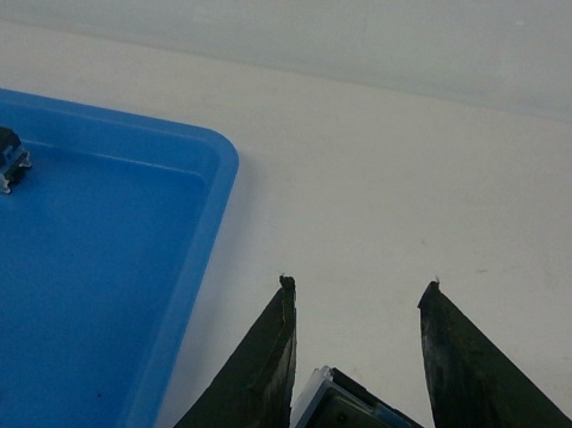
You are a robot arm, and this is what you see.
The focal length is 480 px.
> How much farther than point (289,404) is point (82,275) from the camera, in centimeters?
22.2
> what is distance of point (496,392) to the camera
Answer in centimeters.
7.0
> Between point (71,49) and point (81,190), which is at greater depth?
point (71,49)
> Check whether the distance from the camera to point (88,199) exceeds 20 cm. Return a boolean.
True
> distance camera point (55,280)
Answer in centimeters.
30.9
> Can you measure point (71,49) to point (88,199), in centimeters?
20.6
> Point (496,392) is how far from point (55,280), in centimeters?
29.6
